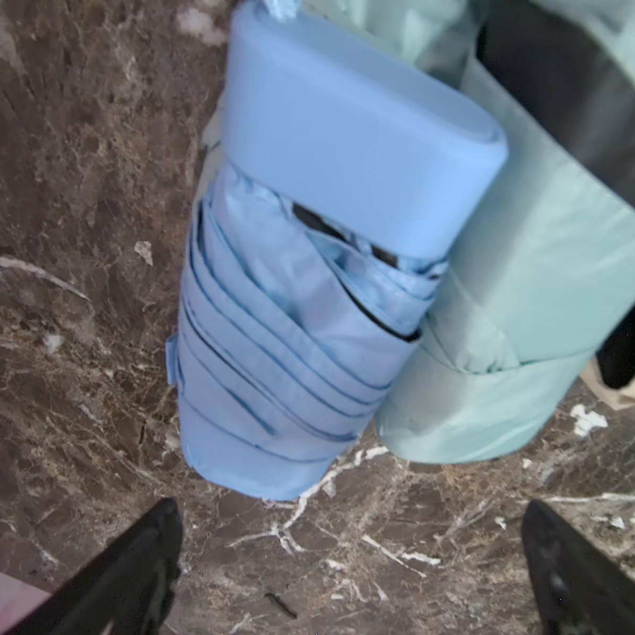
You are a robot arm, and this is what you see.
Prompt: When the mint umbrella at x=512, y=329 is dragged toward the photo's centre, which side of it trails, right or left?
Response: right

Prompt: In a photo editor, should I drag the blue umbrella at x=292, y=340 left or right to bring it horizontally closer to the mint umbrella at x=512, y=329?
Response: right

